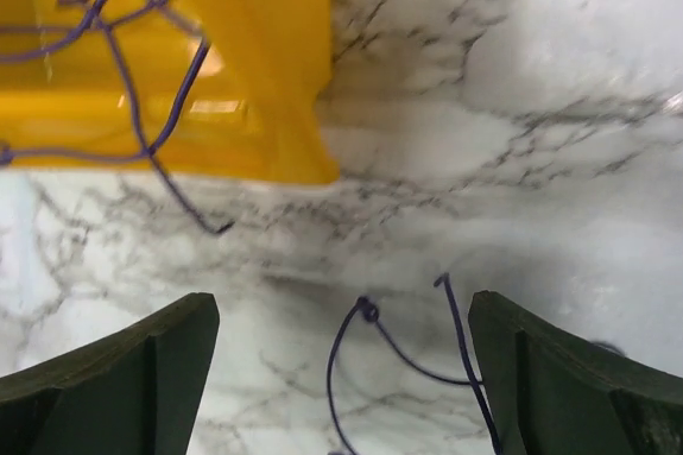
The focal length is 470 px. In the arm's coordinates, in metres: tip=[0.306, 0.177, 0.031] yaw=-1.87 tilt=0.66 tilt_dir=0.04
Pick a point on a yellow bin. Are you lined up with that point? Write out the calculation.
Yellow bin: at (259, 5)
Where the gripper would land if lowered straight down: (356, 284)
Gap right in the picture: about 0.008 m, after correcting for the viewing angle (in raw pixels, the point is left of the landing spot)
Gap up in the picture: about 0.073 m
Picture right, in the arm's axes = (cos(yaw), sin(yaw)) = (cos(-1.87), sin(-1.87)) = (-0.295, -0.956)
Picture up, in the arm's axes = (-sin(yaw), cos(yaw)) = (0.956, -0.295)
Move = gap right * picture right + gap up * picture up = 0.008 * (-0.295, -0.956) + 0.073 * (0.956, -0.295) = (0.067, -0.029) m
New position = tip + move = (0.306, 0.177) + (0.067, -0.029) = (0.373, 0.148) m
Length of the move = sqrt(0.067^2 + (-0.029)^2) = 0.073 m
Lined up (within 0.02 m)? 0.073 >= 0.02, so no
